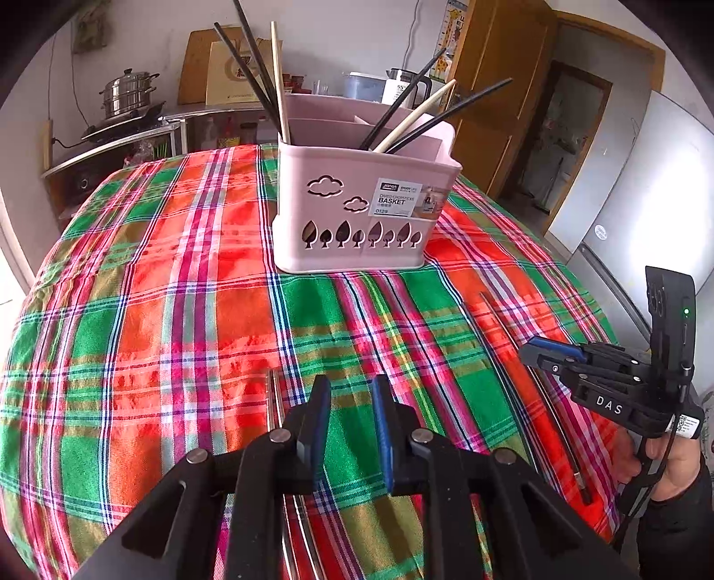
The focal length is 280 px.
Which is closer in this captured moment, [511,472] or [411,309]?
[511,472]

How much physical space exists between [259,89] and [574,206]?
120.00 inches

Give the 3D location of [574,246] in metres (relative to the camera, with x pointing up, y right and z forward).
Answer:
(0.672, 2.250, 2.066)

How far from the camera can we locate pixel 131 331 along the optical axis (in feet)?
0.516

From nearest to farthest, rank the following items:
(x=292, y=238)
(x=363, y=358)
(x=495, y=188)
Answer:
(x=363, y=358) < (x=292, y=238) < (x=495, y=188)

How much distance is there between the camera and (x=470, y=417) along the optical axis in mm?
171

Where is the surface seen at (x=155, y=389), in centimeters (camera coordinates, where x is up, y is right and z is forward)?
(-5.0, -12.9, 13.8)

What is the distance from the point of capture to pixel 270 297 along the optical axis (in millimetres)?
205

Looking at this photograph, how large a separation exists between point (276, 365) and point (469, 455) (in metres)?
0.134

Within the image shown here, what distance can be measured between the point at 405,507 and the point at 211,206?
1.129 ft

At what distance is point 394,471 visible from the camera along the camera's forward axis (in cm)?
6.7

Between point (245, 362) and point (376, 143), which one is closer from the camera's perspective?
point (245, 362)

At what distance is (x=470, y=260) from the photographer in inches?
11.43

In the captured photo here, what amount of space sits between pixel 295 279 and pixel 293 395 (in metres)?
0.099

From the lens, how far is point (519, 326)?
9.54 inches

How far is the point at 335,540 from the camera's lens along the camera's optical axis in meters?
0.108

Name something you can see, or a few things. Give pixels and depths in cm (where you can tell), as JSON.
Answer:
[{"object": "pink chopstick basket", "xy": [357, 210], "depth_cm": 20.6}, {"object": "steamer pot", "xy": [130, 92]}, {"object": "plaid tablecloth", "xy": [156, 290], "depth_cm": 18.5}]

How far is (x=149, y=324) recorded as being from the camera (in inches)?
6.49
